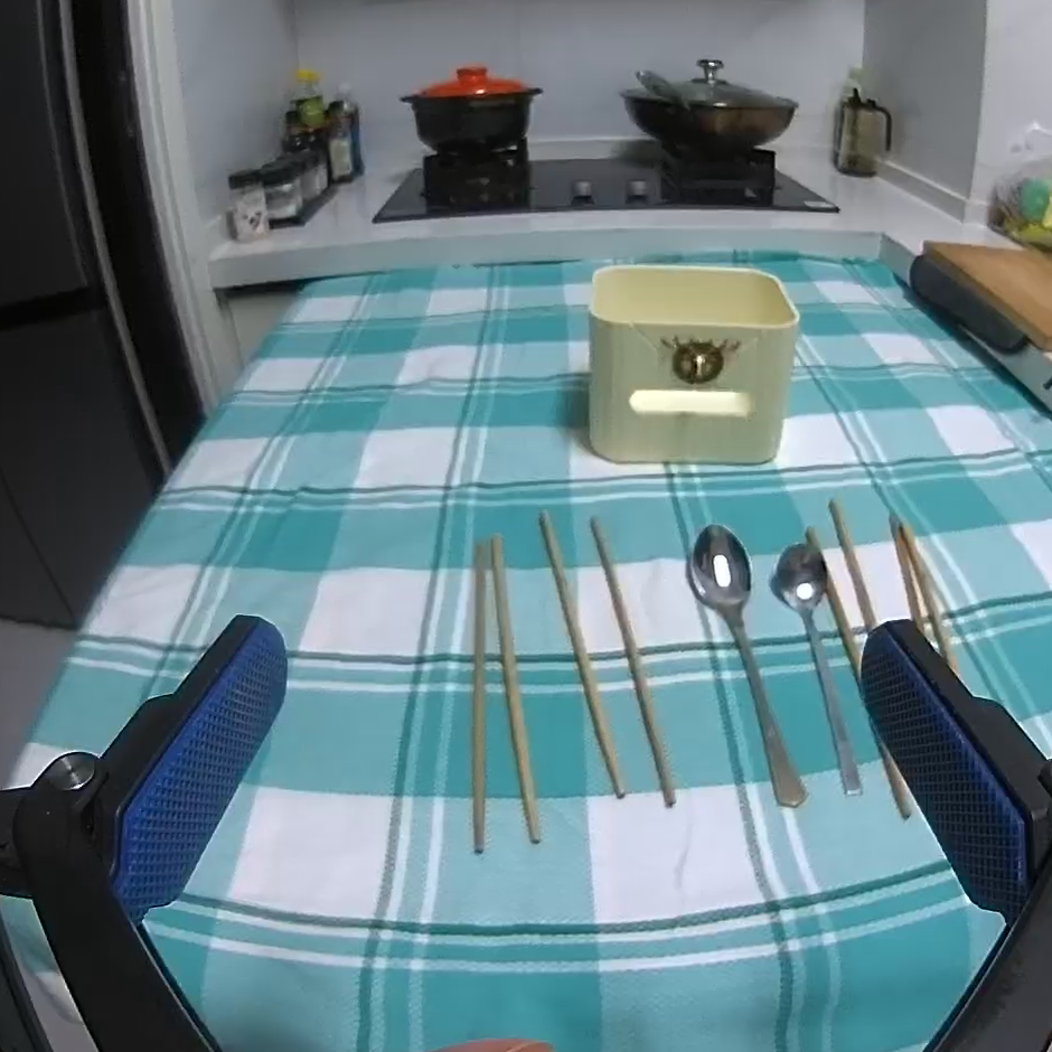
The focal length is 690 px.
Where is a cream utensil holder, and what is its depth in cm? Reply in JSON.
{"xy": [689, 350], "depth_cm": 50.4}
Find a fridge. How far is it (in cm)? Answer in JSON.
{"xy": [30, 391], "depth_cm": 94.3}
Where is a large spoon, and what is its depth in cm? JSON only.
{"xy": [721, 563], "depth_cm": 43.3}
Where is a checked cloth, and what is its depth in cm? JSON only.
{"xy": [733, 967], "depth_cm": 22.6}
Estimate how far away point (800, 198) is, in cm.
110.0
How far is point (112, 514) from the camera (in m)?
1.079
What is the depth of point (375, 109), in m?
1.347
